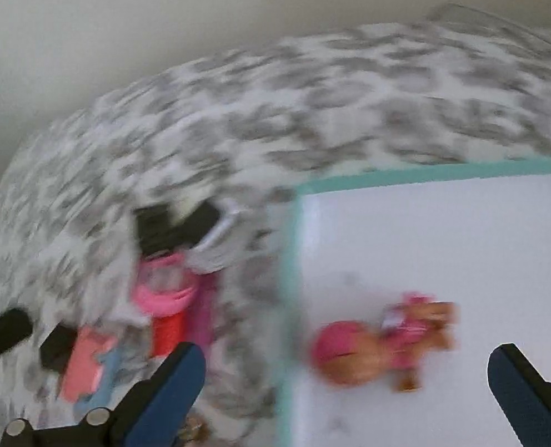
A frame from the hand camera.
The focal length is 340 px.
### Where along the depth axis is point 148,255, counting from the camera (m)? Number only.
0.22

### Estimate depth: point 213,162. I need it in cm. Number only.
34

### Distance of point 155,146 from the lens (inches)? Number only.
16

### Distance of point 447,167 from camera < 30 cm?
yep

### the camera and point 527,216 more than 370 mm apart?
nope

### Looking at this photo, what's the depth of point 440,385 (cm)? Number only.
16

